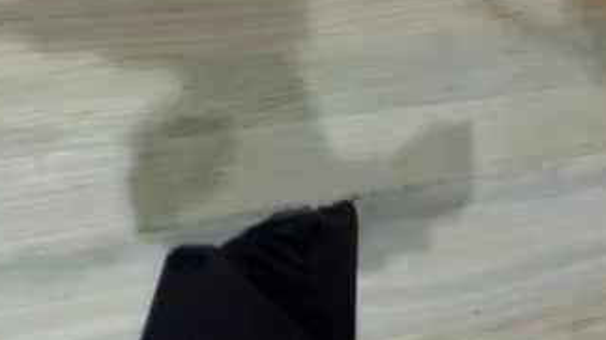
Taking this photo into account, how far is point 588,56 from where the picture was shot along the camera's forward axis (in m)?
0.41

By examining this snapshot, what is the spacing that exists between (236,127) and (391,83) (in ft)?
0.30

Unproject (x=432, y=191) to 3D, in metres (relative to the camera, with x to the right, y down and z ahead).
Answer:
(0.079, 0.013, 0.405)

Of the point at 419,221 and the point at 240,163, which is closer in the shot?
the point at 240,163

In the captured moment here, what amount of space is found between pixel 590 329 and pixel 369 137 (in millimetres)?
207

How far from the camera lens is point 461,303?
42.0 cm

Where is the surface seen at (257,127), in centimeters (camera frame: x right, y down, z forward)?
(-2.5, -2.3, 37.7)

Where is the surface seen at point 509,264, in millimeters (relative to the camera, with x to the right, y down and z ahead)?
(132, 60, 424)

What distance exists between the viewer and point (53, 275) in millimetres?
365

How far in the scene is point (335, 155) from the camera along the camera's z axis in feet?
1.27

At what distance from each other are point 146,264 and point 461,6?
0.753 feet

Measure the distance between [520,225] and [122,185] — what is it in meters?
0.24

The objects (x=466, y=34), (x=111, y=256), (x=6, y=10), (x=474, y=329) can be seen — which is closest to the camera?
(x=6, y=10)

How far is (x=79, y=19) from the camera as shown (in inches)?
13.76

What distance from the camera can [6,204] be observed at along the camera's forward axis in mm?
355

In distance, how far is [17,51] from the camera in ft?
1.13

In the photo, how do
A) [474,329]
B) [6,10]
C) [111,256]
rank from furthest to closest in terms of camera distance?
[474,329] > [111,256] > [6,10]

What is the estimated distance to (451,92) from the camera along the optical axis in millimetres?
398

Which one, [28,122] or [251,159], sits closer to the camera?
[28,122]

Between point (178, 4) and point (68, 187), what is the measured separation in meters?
0.11

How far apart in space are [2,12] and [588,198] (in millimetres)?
354

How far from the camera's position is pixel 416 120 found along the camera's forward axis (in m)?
0.40

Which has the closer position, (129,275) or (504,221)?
(129,275)
